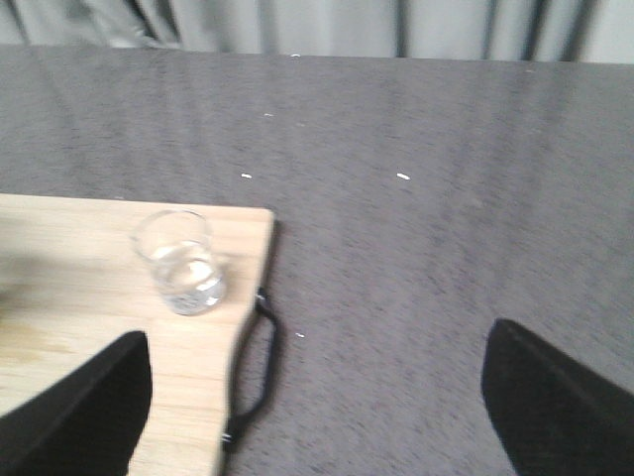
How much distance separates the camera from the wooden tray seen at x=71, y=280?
0.365 meters
